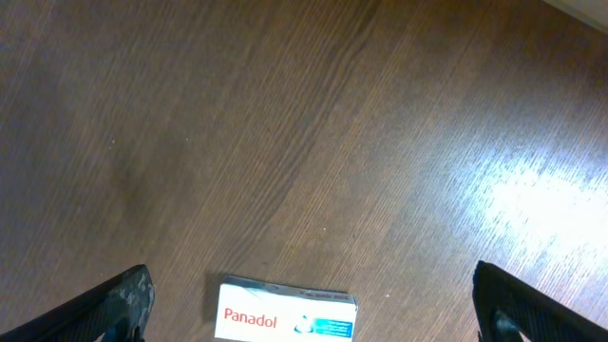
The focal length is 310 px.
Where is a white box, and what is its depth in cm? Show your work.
Pixel: (269, 312)
Endpoints: (218, 306), (353, 324)
Span in pixels = sqrt((353 - 218)**2 + (324 - 306)**2) = 136 px
Actual span ~ 11.9 cm
Distance from the camera = focal length * actual span / span in pixels = 310 * 11.9 / 136 = 27.1 cm
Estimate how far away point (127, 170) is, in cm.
29.7
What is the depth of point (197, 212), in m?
0.296
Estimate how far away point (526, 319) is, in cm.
6.9
